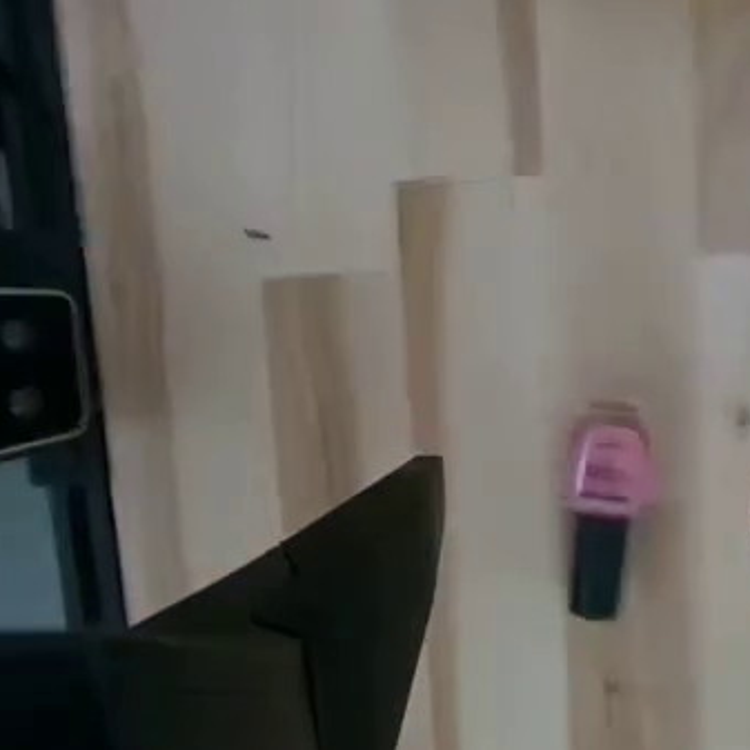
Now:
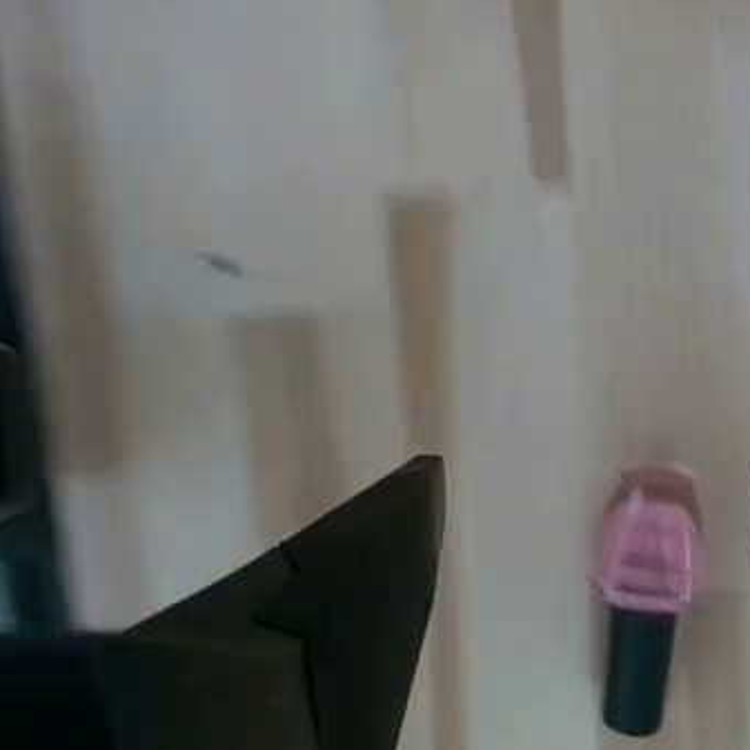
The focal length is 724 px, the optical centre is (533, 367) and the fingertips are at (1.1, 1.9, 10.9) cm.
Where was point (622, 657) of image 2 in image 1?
[584, 554]
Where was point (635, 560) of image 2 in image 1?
[595, 473]
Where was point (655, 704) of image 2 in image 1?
[612, 593]
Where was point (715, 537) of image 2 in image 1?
[661, 455]
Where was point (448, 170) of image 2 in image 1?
[444, 162]
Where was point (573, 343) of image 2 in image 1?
[544, 302]
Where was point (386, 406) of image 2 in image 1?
[390, 355]
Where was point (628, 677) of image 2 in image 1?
[590, 571]
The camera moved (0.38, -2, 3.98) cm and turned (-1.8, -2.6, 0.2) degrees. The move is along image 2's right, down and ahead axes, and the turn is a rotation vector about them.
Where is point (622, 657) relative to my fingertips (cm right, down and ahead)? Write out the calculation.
Match in image 1: (584, 554)
Lens distortion: small
With the camera's turn undone = (584, 554) rotated by (1.8, 2.6, -0.2) degrees = (617, 530)
Shift in y = 530 - 657 = -127 px
Pixels from centre = 530 - 367 = 163 px
Depth = (focal length * move down - pixels from centre * move ahead) / shift = (724 * (-2) - 163 * 3.98) / (-127) = (-1448 - 648.74) / (-127) = -2096.74 / (-127) = 16.5 cm
Right of the camera = (x - centre x) * depth / focal length = (622 - 533) * 16.5 / 724 = 2.0 cm
Down from the camera = (y - centre y) * depth / focal length = (657 - 367) * 16.5 / 724 = 6.6 cm
Offset = (right, down, depth) - fingertips = (2.0, 6.6, 16.5) - (1.1, 1.9, 10.9) = (0.9, 4.7, 5.6) cm
If I closed now, would that point be between the fingertips? no
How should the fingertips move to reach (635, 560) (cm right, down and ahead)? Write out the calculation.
Match in image 1: (595, 473)
Lens distortion: small
With the camera's turn undone = (595, 473) rotated by (1.8, 2.6, -0.2) degrees = (628, 450)
Shift in y = 450 - 560 = -110 px
Pixels from centre = 450 - 367 = 83 px
Depth = (focal length * move down - pixels from centre * move ahead) / shift = (724 * (-2) - 83 * 3.98) / (-110) = (-1448 - 330.34) / (-110) = -1778.34 / (-110) = 16.2 cm
Right of the camera = (x - centre x) * depth / focal length = (635 - 533) * 16.2 / 724 = 2.3 cm
Down from the camera = (y - centre y) * depth / focal length = (560 - 367) * 16.2 / 724 = 4.3 cm
Offset = (right, down, depth) - fingertips = (2.3, 4.3, 16.2) - (1.1, 1.9, 10.9) = (1.2, 2.4, 5.3) cm
If I closed now, would that point be between the fingertips? no
